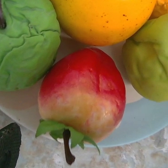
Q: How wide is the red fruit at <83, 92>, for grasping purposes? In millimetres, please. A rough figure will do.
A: Roughly 55 millimetres.
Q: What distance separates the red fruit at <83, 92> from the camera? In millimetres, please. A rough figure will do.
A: Roughly 103 millimetres.
